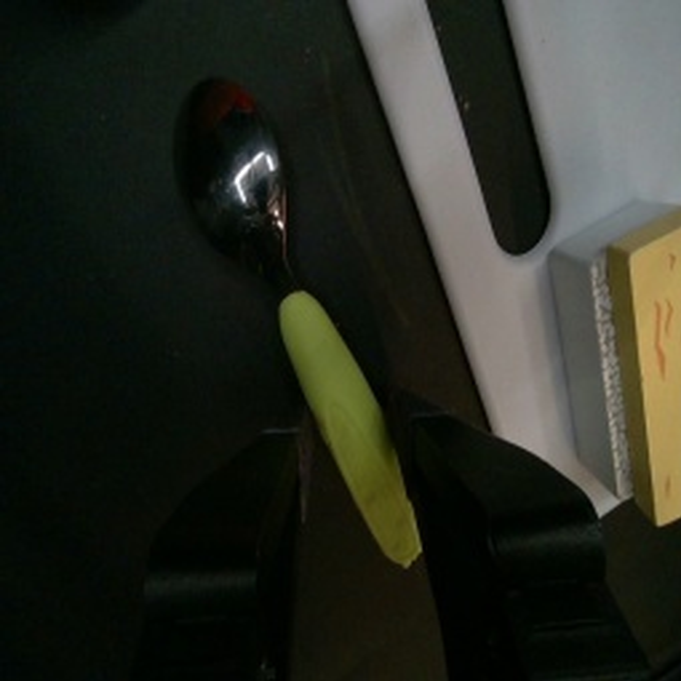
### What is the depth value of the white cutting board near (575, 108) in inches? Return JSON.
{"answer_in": 5.3}

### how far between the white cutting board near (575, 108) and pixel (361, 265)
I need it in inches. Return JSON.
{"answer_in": 3.1}

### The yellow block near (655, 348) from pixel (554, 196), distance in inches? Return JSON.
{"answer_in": 1.9}

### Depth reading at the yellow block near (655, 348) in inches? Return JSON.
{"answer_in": 4.8}

